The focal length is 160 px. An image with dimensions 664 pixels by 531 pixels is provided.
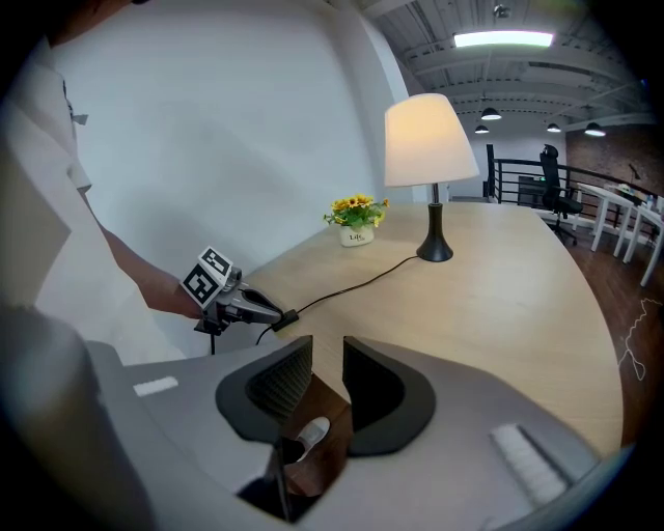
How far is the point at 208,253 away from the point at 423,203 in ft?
3.315

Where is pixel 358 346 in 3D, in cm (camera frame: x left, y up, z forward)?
(-1.6, -5.1, 8.8)

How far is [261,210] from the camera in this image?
61.2cm

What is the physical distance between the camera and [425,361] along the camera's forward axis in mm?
67

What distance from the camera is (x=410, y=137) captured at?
9.19 inches

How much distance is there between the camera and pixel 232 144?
0.472m

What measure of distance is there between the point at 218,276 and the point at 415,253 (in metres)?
0.467

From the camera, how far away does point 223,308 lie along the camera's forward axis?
9.59 inches

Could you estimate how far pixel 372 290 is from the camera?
1.115 ft

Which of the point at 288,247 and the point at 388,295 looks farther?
the point at 288,247

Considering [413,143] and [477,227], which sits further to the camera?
[477,227]

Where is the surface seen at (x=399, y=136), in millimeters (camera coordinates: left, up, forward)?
(-135, 253, 249)

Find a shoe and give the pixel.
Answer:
(303, 436)

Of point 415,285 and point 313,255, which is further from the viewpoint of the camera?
point 313,255

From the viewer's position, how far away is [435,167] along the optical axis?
0.225m

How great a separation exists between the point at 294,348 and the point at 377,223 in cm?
46.8

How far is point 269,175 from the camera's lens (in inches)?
23.77

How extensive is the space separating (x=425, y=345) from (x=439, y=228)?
0.287 metres
